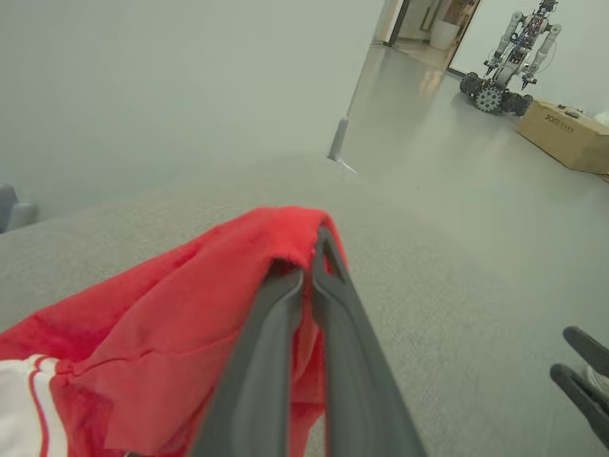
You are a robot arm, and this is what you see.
[request] farther from camera: the spot at column 473, row 54 than the spot at column 439, row 284?
[reply] Yep.
[request] What's the z-distance of the spot at column 574, row 21 from the camera?
[reply] ~220.4 cm.
[request] Estimate the distance from the camera to the spot at column 578, row 43.
[reply] ~224.0 cm.
